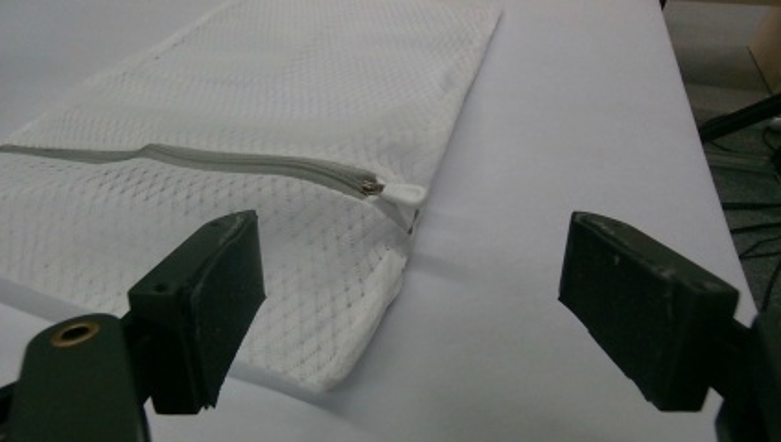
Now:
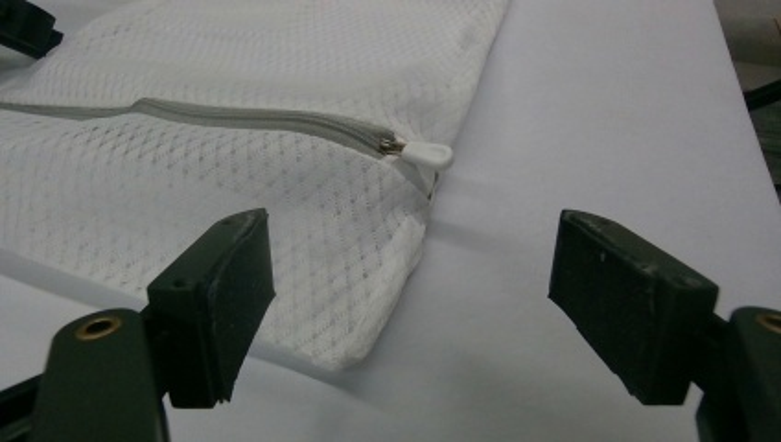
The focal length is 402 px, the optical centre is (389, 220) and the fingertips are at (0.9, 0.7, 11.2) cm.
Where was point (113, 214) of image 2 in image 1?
[120, 251]
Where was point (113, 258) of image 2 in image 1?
[120, 291]
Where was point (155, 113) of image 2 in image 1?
[160, 158]
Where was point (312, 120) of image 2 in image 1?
[301, 166]
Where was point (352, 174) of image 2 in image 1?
[337, 213]
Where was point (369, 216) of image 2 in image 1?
[353, 251]
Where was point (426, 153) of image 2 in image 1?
[402, 194]
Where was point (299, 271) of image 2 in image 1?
[289, 302]
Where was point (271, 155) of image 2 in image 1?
[265, 197]
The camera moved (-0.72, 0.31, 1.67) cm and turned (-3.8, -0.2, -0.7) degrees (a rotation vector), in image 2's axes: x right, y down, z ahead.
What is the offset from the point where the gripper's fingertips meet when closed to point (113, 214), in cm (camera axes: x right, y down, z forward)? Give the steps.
Match in image 1: (120, 251)
Lens distortion: small
Without the rotation = (120, 251) rotated by (3.8, 0.2, 0.7) degrees = (123, 221)
Shift in x = 123 − 113 = 10 px
Pixels from centre = 123 − 389 = -266 px
Depth = (focal length × move right − pixels from centre × move ahead) / shift = (402 × (-0.72) − (-266) × 1.67) / 10 = (-289.44 − (-444.22)) / 10 = 154.78 / 10 = 15.5 cm
Right of the camera ≈ -10.8 cm
Down from the camera ≈ -0.2 cm
Offset = (right, down, depth) − fingertips = (-10.8, -0.2, 15.5) − (0.9, 0.7, 11.2) = (-11.7, -0.9, 4.3) cm
Between the fingers? no
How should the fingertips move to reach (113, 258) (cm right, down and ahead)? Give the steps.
Match in image 1: (120, 291)
Lens distortion: small, but the shift is too small to rely on once the turn is undone
Depth ≈ 15.9 cm
Right of the camera = (x − centre x) × depth / focal length = (113 − 389) × 15.9 / 402 = -10.9 cm
Down from the camera = (y − centre y) × depth / focal length = (258 − 220) × 15.9 / 402 = 1.5 cm
Offset = (right, down, depth) − fingertips = (-10.9, 1.5, 15.9) − (0.9, 0.7, 11.2) = (-11.8, 0.8, 4.7) cm
Between the fingers? no
